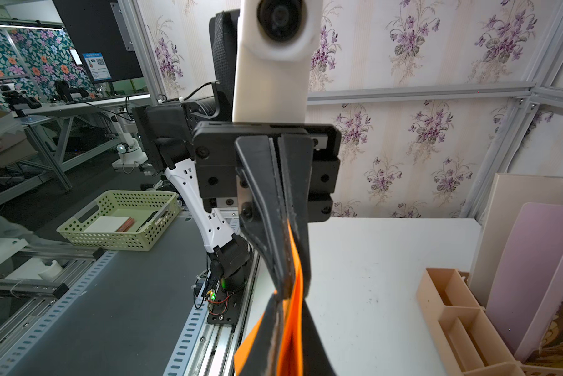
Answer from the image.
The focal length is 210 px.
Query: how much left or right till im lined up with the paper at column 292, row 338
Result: 0.3 cm right
